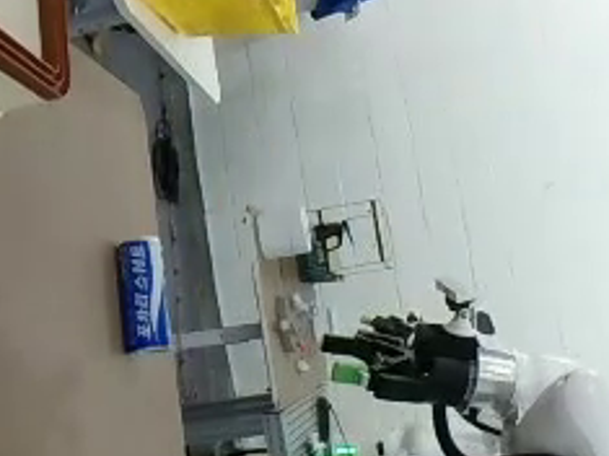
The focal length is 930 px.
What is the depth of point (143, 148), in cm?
123.6
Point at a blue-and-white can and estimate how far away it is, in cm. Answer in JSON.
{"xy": [143, 288], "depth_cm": 109.8}
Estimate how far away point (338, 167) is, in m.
4.85
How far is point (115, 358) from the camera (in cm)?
104.0
